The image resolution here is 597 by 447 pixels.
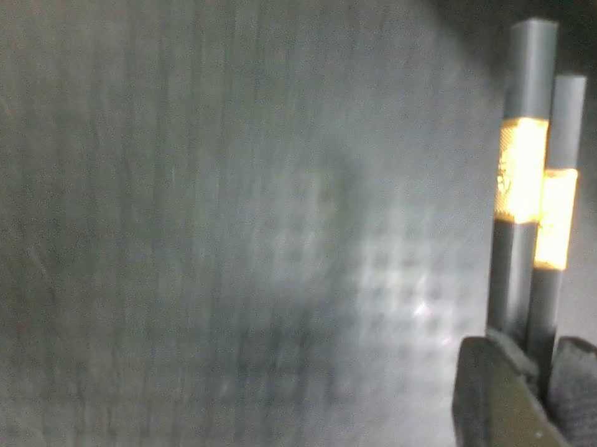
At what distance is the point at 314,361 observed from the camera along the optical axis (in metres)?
0.188

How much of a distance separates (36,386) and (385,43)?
15.7cm

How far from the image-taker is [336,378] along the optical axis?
7.44 inches

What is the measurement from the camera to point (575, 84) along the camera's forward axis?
0.323ft

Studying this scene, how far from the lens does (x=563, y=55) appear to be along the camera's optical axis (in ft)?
0.627

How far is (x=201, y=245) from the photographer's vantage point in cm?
18.4

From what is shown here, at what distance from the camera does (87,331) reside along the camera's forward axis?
0.592 ft

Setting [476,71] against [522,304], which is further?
[476,71]

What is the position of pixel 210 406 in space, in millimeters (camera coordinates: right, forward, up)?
(-29, 185, -60)

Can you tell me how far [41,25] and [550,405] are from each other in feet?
0.569

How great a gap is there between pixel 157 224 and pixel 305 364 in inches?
2.64

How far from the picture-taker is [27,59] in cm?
17.7

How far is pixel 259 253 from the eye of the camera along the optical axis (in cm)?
18.6

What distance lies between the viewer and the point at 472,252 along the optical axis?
19.4cm

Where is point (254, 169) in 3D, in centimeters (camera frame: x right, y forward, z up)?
(-1.5, 18.6, 1.8)

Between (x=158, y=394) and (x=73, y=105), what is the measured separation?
3.75 inches

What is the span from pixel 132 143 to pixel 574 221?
150 mm

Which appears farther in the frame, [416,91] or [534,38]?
[416,91]

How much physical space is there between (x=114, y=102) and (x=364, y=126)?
8.0 cm

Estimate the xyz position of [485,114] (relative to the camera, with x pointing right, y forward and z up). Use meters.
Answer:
(0.064, 0.193, 0.037)

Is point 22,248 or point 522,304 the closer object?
point 522,304
